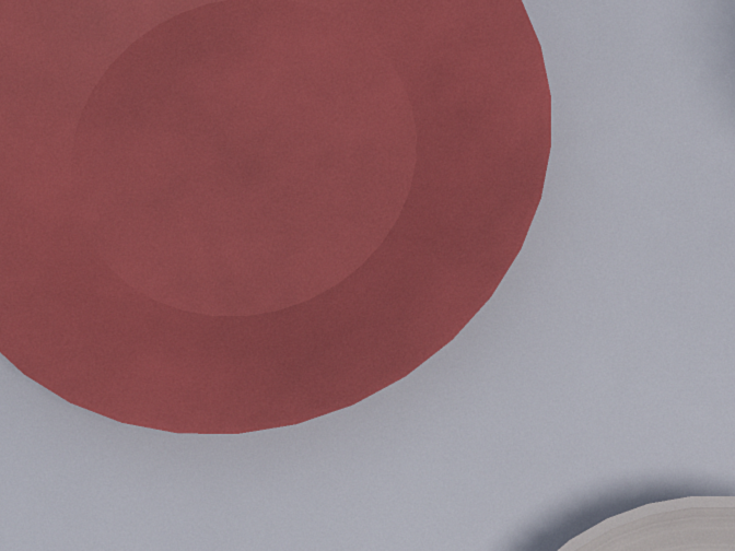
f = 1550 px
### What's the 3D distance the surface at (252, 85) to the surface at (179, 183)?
Approximately 4.2cm.

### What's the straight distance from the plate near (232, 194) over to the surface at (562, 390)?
Approximately 12.5cm.

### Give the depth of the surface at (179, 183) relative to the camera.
Approximately 51.1cm.

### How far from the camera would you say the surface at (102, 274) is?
Approximately 50.0cm.

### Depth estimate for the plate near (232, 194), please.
Approximately 50.7cm.

